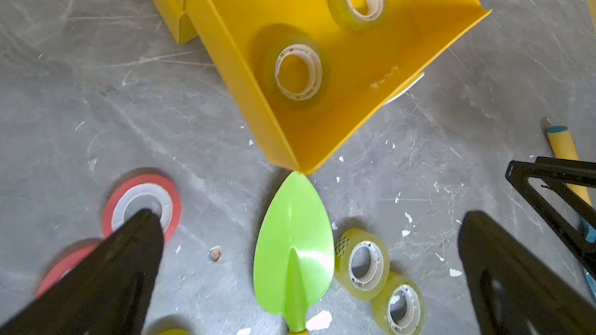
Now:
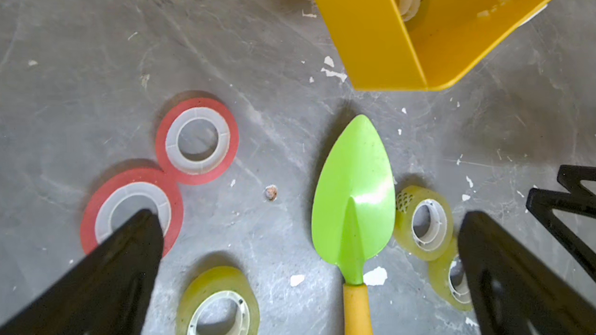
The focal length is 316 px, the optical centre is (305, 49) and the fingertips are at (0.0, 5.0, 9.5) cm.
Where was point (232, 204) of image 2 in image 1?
[177, 270]
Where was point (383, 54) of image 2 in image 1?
[274, 141]
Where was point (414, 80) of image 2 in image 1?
[291, 163]
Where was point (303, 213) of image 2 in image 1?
[246, 269]
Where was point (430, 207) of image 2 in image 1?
[369, 247]
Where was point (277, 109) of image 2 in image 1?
[218, 174]
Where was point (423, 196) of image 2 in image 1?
[359, 239]
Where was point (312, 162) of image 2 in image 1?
[254, 219]
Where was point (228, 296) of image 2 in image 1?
out of view
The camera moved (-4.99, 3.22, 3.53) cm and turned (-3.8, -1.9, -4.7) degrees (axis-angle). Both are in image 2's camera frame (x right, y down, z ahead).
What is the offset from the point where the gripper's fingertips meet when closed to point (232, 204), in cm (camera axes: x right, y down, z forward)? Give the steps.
In image 1: (177, 270)
Lens distortion: small
Corrected for the turn = (177, 270) rotated by (3.8, 1.9, 4.7) degrees = (178, 228)
Parallax in x = 178 - 232 = -54 px
Pixels from centre = 178 - 305 = -127 px
Depth = (focal length * move right - pixels from centre * move ahead) / parallax = (316 * (-4.99) - (-127) * 3.53) / (-54) = (-1576.84 - (-448.31)) / (-54) = -1128.53 / (-54) = 20.9 cm
Right of the camera ≈ -4.8 cm
Down from the camera ≈ 9.6 cm
Offset = (right, down, depth) - fingertips = (-4.8, 9.6, 20.9) - (0.0, 5.0, 9.5) = (-4.8, 4.6, 11.4) cm
Between the fingers? no
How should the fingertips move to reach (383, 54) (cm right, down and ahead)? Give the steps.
In image 1: (274, 141)
Lens distortion: small
Corrected for the turn = (274, 141) rotated by (3.8, 1.9, 4.7) degrees = (279, 116)
Parallax in x = 279 - 383 = -104 px
Pixels from centre = 279 - 305 = -26 px
Depth = (focal length * move right - pixels from centre * move ahead) / parallax = (316 * (-4.99) - (-26) * 3.53) / (-104) = (-1576.84 - (-91.78)) / (-104) = -1485.06 / (-104) = 14.3 cm
Right of the camera = (x - centre x) * depth / focal length = (383 - 305) * 14.3 / 316 = 3.5 cm
Down from the camera = (y - centre y) * depth / focal length = (54 - 49) * 14.3 / 316 = 0.2 cm
Offset = (right, down, depth) - fingertips = (3.5, 0.2, 14.3) - (0.0, 5.0, 9.5) = (3.5, -4.8, 4.8) cm
Between the fingers? no
